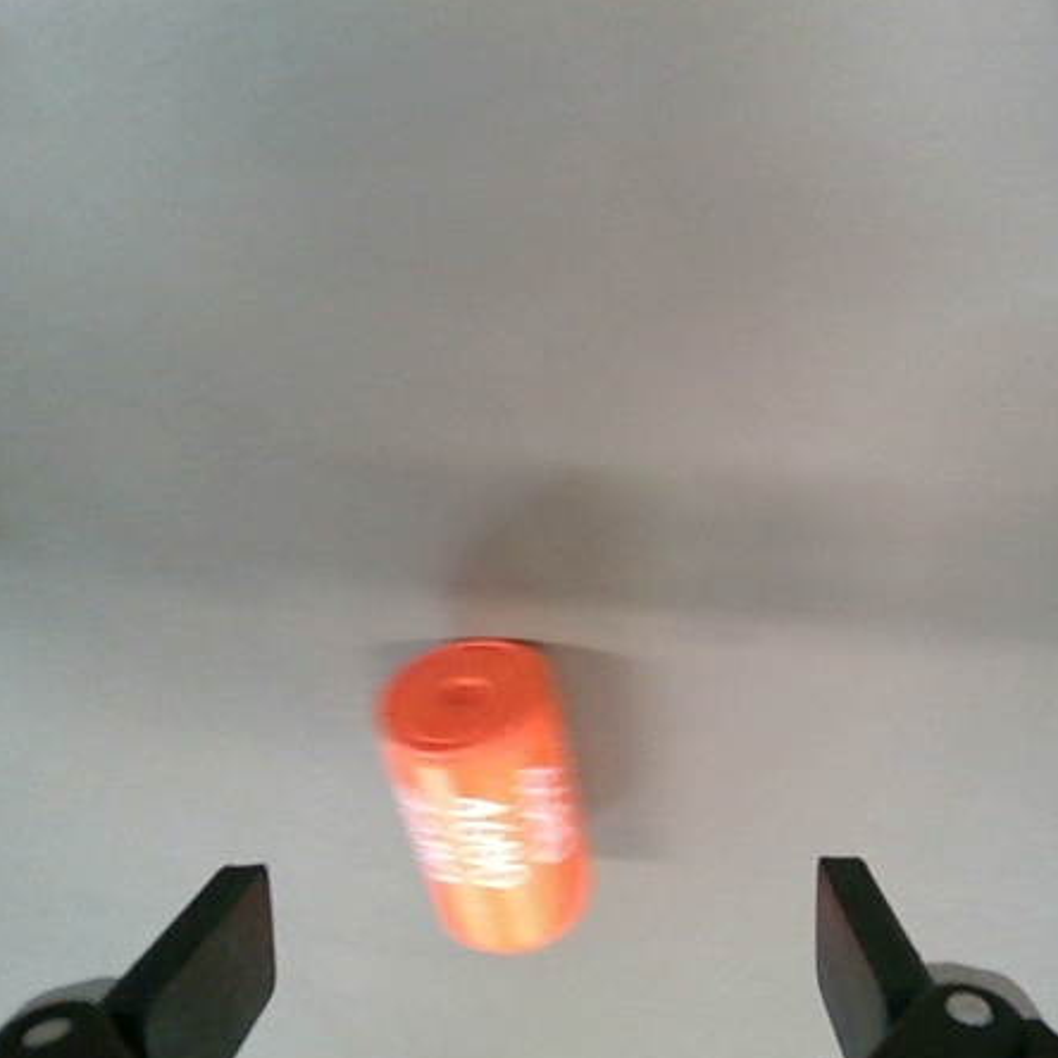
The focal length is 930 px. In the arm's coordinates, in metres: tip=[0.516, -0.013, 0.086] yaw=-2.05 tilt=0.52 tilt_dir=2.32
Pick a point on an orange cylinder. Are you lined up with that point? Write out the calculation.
Orange cylinder: pixel (482, 794)
Going straight down, the gripper lands at: (633, 576)
Gap right in the image ≈ -0.033 m
Gap up in the image ≈ -0.044 m
Image right, in the arm's axes = (cos(yaw), sin(yaw)) = (cos(-2.05), sin(-2.05)) = (-0.461, -0.887)
Image up, in the arm's axes = (-sin(yaw), cos(yaw)) = (0.887, -0.461)
Move = gap right * image right + gap up * image up = -0.033 * (-0.461, -0.887) + (-0.044) * (0.887, -0.461) = (-0.024, 0.050) m
Goal = tip + move = (0.516, -0.013) + (-0.024, 0.050) = (0.492, 0.037) m
Length of the move = sqrt((-0.024)^2 + 0.050^2) = 0.055 m
Lined up (within 0.02 m)? 0.055 >= 0.02, so no
